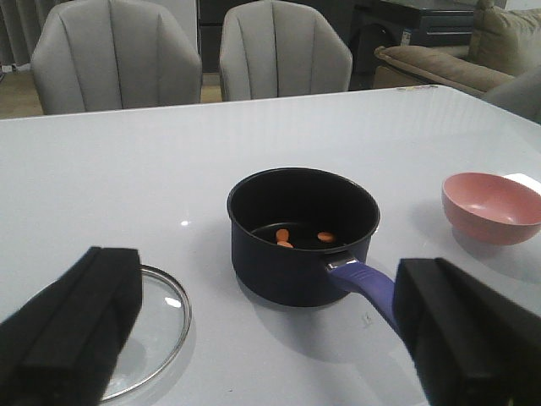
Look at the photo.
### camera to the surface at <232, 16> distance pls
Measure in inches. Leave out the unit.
53

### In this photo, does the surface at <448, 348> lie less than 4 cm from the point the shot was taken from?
No.

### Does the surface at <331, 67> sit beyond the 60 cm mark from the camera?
Yes.

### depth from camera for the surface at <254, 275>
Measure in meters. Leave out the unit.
0.43

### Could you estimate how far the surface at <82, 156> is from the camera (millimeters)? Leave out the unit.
714

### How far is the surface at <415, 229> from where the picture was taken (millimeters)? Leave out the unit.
567

